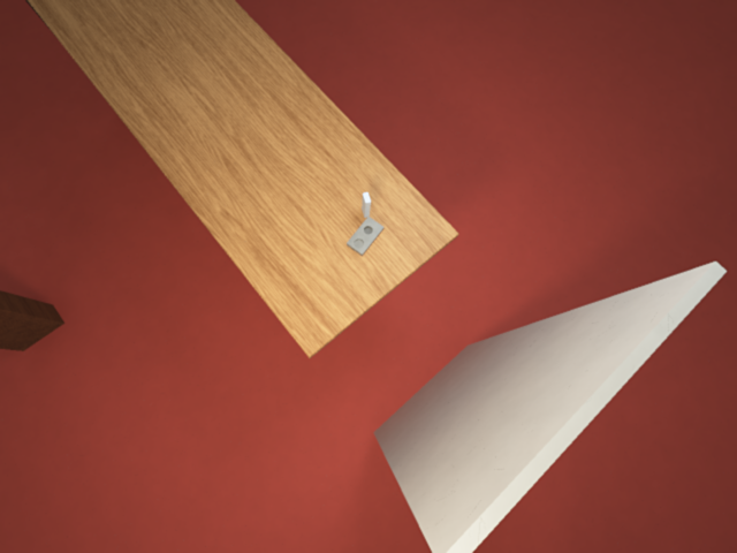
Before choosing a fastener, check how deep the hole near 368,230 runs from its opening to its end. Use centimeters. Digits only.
1.5
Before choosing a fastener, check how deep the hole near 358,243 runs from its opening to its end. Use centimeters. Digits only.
0.7
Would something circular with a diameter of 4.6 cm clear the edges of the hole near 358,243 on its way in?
no
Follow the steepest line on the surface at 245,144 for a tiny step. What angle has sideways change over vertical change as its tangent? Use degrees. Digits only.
90
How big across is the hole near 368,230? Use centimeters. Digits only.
2.7
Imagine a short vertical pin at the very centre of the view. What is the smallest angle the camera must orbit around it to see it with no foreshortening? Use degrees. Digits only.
73
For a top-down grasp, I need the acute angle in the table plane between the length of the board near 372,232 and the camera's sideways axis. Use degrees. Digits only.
54
